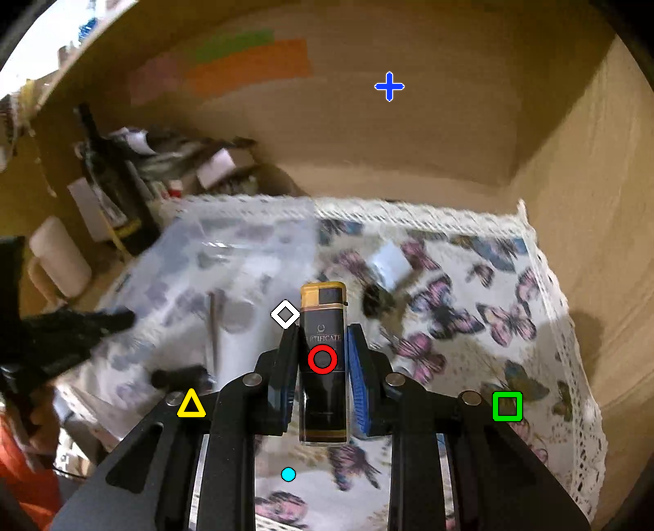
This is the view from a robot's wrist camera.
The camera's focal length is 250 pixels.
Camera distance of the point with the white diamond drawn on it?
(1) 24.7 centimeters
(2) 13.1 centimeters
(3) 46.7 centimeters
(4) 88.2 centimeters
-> 1
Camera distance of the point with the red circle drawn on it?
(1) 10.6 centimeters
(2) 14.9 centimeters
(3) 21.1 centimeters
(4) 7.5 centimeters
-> 1
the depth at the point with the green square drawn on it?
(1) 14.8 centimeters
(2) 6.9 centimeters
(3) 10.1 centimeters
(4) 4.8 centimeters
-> 1
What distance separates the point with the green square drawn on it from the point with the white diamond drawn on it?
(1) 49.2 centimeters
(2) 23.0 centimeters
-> 2
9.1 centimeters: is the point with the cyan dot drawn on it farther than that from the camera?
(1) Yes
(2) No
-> 1
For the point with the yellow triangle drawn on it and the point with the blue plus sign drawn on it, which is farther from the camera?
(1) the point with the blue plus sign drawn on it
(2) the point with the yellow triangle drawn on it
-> 1
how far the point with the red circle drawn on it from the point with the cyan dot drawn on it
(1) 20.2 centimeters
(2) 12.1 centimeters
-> 2
